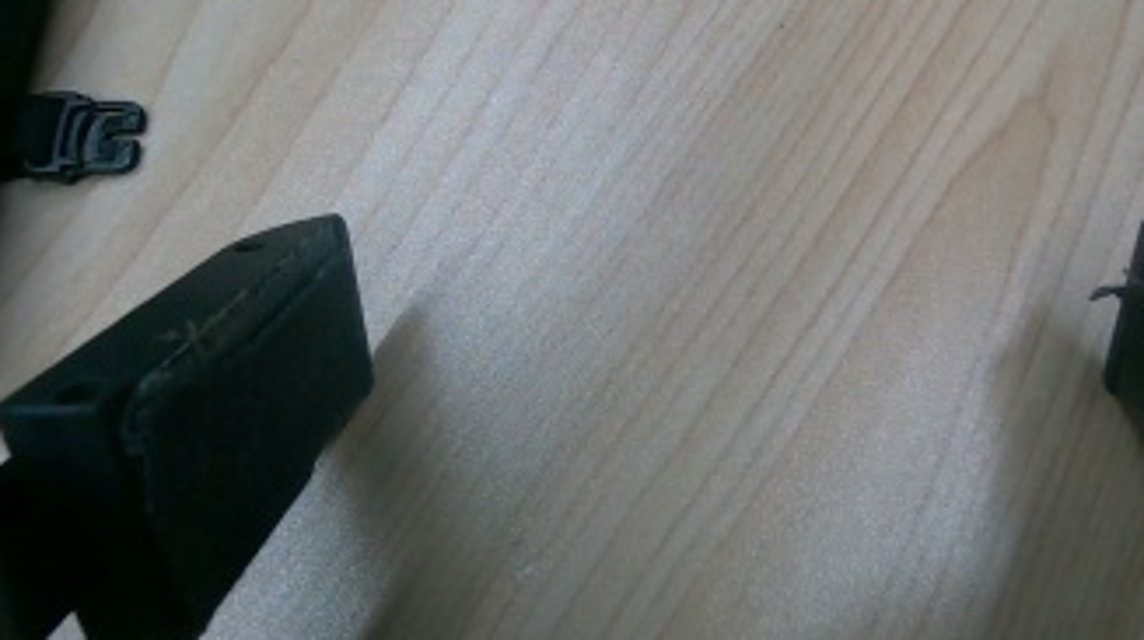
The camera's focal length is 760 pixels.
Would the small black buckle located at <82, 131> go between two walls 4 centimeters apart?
yes
